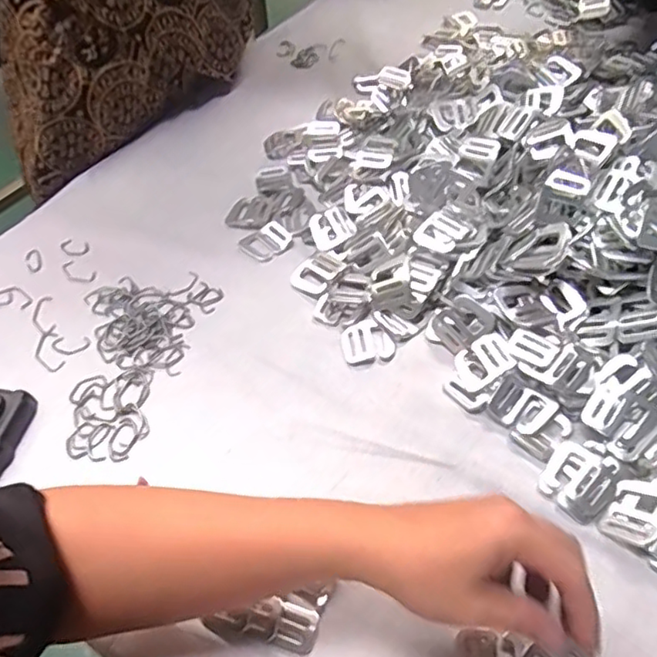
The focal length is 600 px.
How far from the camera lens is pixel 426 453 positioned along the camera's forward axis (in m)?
0.458

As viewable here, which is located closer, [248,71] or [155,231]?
[155,231]

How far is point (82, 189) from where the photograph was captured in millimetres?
677

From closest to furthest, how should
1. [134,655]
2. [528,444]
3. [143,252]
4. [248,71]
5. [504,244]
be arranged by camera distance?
[134,655] < [528,444] < [504,244] < [143,252] < [248,71]

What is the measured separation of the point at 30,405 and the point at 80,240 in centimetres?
20.1

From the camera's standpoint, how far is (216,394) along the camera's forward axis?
19.59 inches

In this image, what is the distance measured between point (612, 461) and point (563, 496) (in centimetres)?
5.2

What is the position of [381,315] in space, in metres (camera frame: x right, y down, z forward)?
(0.047, -0.012, 0.542)

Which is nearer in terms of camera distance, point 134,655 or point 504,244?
point 134,655

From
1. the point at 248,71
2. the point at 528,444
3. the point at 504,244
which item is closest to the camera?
the point at 528,444

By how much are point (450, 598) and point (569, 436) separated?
8.30 inches

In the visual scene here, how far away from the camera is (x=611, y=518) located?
0.418 m

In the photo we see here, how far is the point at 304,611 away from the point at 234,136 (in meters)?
0.539

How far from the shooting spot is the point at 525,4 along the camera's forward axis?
0.922m

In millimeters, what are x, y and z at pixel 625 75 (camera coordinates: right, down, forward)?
(321, -273, 652)

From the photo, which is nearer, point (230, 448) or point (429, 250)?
point (230, 448)

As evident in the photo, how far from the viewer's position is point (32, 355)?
21.09 inches

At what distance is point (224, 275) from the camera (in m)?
0.587

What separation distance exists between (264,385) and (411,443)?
0.424ft

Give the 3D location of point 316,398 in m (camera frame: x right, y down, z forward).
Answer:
(-0.010, 0.057, 0.495)

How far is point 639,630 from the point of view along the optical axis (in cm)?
37.8

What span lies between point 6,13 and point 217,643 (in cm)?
67.5

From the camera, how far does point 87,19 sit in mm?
639
